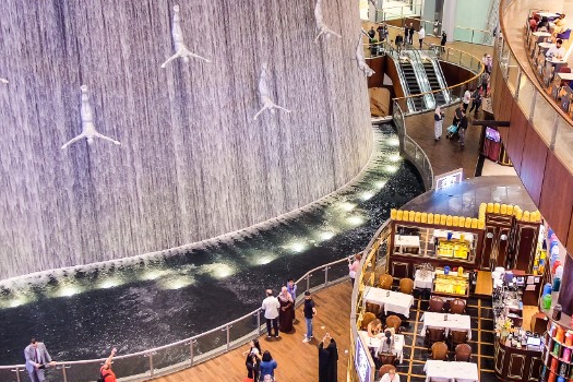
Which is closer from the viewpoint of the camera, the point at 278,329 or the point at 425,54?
the point at 278,329

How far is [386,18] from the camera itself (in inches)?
1377

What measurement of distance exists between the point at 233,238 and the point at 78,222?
3.49 meters

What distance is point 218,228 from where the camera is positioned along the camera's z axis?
1795 centimetres

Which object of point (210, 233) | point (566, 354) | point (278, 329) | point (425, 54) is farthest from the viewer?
point (425, 54)

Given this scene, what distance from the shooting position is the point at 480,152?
772 inches

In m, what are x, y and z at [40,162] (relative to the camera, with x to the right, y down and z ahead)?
(-4.74, -0.57, 15.65)

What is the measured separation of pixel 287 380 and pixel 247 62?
288 inches

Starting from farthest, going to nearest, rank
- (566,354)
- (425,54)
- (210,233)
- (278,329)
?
(425,54) → (210,233) → (278,329) → (566,354)

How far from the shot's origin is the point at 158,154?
16.7 m

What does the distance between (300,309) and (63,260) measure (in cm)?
504

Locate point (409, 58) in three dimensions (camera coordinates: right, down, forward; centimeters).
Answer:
(432, -462, 2699)

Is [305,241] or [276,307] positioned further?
[305,241]

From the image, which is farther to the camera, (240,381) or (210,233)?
(210,233)

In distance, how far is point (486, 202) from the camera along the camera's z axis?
17.4 meters

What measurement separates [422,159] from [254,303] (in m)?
7.40

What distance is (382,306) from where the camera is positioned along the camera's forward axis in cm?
1485

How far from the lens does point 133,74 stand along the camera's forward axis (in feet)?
52.6

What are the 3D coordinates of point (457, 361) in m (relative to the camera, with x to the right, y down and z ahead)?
(2.95, 2.92, 13.30)

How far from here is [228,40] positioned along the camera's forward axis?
55.4 feet

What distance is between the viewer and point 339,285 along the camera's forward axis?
52.7 ft

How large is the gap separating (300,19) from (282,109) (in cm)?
214

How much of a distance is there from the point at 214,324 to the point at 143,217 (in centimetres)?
322
